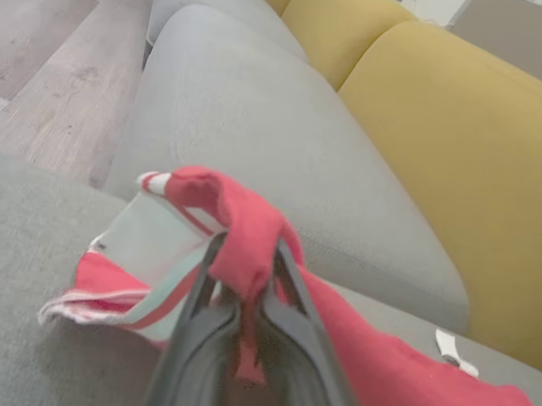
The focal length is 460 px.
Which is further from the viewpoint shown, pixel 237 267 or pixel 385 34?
pixel 385 34

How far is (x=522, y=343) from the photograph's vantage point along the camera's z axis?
2.426ft

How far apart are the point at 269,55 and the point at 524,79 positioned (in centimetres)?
58.6

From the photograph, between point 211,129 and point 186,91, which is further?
point 186,91

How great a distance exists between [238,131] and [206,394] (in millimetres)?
620

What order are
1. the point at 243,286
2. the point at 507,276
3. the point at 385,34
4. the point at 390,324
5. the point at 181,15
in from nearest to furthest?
1. the point at 243,286
2. the point at 390,324
3. the point at 507,276
4. the point at 181,15
5. the point at 385,34

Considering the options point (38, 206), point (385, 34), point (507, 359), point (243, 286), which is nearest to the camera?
point (243, 286)

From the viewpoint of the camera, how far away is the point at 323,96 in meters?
1.20

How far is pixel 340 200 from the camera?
2.231 feet

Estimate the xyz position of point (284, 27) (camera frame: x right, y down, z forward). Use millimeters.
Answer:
(53, -724, 1914)

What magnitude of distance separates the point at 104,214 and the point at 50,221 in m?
0.05

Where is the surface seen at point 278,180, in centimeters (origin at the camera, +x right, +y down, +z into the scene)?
(0.9, -3.0, 61.9)

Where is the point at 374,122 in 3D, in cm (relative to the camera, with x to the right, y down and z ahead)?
(29.4, -22.9, 133.7)

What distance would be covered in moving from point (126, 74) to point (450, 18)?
1.23 meters

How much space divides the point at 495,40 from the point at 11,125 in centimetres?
146.0

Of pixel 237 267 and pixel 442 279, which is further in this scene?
pixel 442 279

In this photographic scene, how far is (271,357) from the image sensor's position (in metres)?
0.08

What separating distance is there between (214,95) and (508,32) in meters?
1.19

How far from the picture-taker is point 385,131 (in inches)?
50.11

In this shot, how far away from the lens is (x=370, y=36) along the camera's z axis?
5.275 feet

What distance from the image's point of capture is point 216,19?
4.104 ft

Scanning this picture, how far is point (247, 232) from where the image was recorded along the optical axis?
9.8 centimetres

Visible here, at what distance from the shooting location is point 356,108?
146.0 cm
